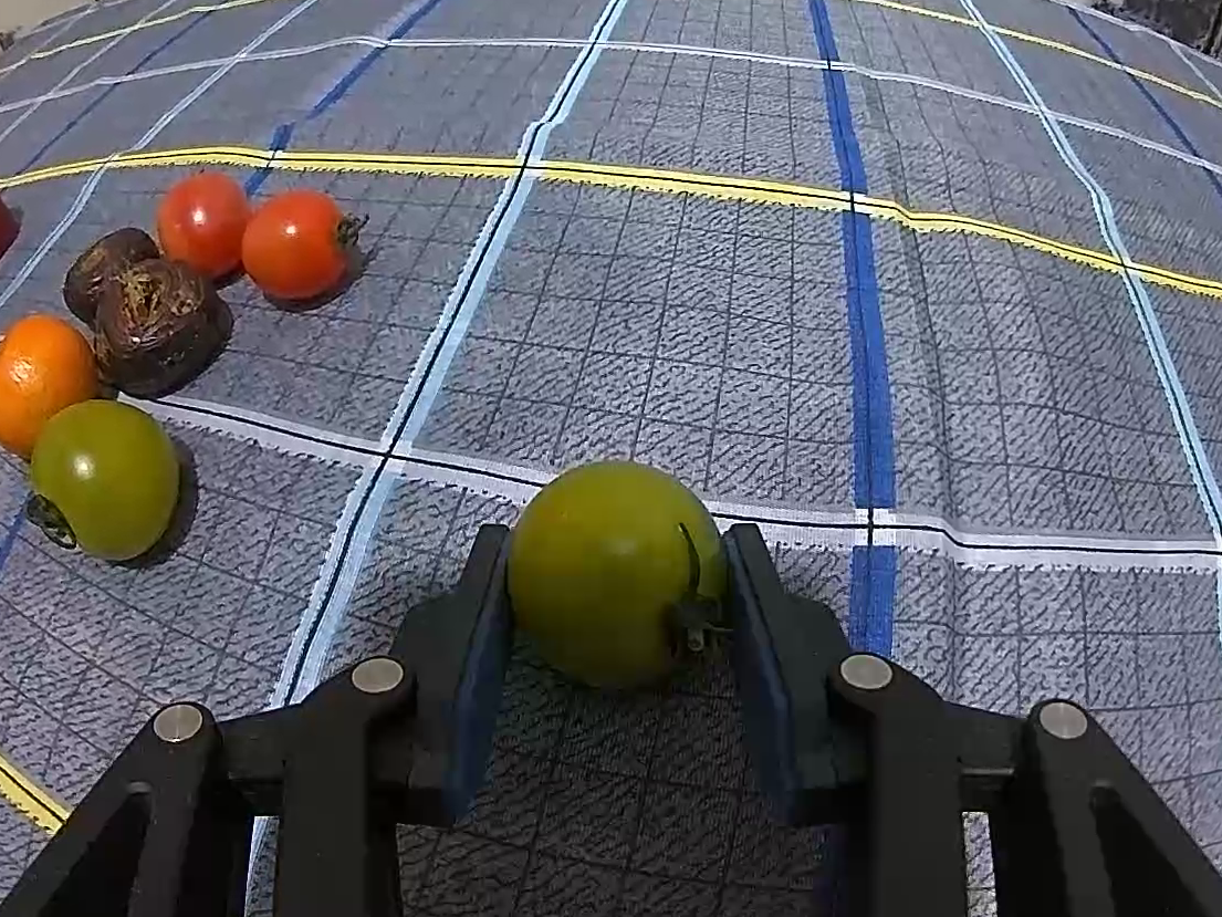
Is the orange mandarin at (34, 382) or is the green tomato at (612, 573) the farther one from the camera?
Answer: The orange mandarin
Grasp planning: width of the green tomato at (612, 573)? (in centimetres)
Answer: 3.4 centimetres
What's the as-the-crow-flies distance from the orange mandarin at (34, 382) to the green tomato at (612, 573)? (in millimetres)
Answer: 152 millimetres
